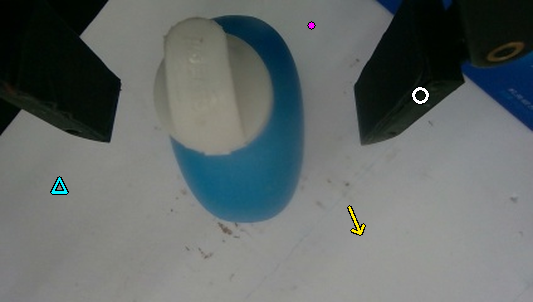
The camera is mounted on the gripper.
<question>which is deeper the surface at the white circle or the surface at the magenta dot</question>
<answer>surface at the magenta dot</answer>
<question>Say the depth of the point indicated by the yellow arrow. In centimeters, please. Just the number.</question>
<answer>25.7</answer>
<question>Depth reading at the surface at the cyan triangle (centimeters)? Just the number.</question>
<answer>28.0</answer>
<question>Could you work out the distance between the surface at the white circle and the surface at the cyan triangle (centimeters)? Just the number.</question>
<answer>33.4</answer>
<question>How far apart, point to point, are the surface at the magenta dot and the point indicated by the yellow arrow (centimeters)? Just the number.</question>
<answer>20.0</answer>
